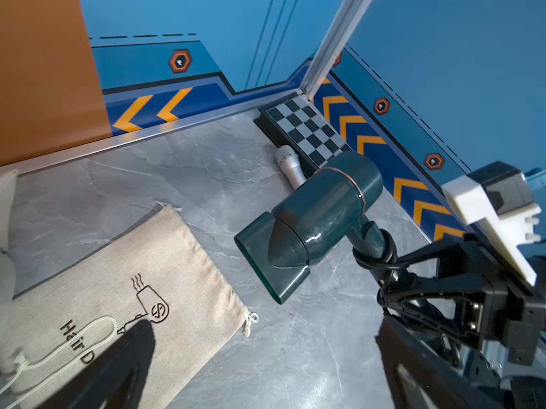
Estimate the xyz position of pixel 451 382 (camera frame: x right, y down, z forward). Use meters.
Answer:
(0.048, 0.045, 0.064)

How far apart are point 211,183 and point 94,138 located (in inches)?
8.73

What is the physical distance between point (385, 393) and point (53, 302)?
51.2 centimetres

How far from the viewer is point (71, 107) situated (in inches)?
13.58

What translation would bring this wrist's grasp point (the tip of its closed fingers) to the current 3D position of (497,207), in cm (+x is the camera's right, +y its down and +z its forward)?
(18.3, -4.7, 9.3)

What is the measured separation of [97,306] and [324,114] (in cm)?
75.3

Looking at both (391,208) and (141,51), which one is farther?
(391,208)

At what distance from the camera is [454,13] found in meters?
0.482

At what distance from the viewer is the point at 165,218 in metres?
0.357

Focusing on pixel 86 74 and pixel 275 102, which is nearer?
pixel 86 74

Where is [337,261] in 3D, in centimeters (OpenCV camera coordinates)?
(13.2, 11.0, 48.1)

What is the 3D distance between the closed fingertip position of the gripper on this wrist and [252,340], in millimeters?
296

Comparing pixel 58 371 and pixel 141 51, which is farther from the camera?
pixel 141 51

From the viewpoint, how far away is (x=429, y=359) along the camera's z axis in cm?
7.2

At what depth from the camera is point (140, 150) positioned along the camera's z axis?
418 mm

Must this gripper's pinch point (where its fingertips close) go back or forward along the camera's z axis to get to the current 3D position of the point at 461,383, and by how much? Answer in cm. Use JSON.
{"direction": "back", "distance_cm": 3.2}

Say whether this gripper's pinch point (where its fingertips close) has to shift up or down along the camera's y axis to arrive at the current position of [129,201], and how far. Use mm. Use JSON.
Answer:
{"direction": "up", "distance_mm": 53}

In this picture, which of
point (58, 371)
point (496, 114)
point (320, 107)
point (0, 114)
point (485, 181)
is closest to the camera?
point (485, 181)

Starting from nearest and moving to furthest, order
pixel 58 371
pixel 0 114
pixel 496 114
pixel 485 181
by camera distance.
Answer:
pixel 485 181 < pixel 58 371 < pixel 0 114 < pixel 496 114

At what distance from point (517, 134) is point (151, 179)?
741mm

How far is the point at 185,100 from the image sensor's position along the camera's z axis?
1.591ft

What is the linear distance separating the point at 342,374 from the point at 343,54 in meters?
0.730

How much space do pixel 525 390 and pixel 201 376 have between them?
0.500m

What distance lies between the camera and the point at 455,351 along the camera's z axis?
24.0 cm

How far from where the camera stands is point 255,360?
34.3cm

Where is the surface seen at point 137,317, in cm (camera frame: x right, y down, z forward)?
(-18.4, 14.3, 30.8)

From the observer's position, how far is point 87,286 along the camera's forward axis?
0.969ft
